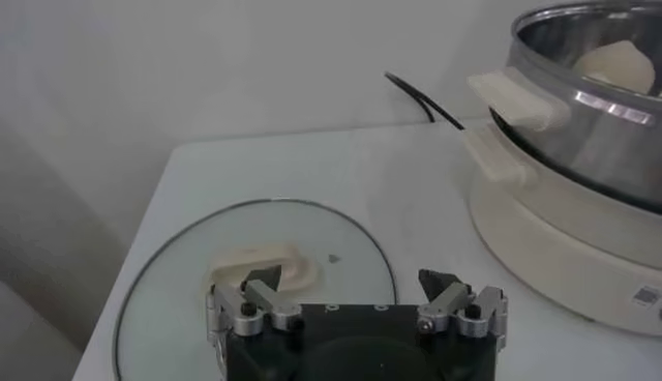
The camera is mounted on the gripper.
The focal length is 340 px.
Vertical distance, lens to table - 32 cm
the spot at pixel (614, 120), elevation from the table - 20 cm
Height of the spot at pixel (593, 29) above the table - 20 cm
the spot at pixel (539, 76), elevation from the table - 20 cm
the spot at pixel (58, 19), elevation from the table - 20 cm
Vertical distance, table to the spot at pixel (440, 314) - 20 cm
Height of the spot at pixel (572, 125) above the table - 18 cm
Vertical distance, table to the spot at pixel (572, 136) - 18 cm
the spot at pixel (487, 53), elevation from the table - 12 cm
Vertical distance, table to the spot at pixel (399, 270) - 0 cm
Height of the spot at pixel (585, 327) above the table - 0 cm
